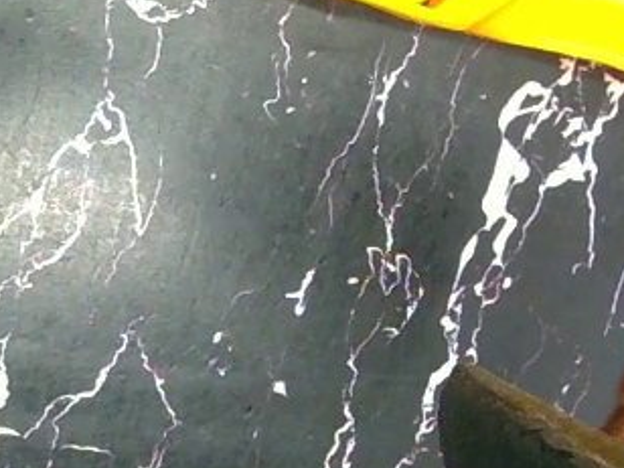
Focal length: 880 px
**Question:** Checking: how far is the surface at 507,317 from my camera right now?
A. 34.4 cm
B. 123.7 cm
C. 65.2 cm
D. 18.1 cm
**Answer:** A

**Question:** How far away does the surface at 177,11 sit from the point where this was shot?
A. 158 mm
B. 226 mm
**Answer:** B

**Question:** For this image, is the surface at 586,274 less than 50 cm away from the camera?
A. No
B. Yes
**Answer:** B

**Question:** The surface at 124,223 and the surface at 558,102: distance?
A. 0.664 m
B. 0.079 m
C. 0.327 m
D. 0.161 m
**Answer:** D

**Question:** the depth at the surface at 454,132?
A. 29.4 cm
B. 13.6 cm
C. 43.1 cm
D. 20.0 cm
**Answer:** A

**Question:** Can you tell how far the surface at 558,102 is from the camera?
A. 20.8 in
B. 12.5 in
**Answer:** B

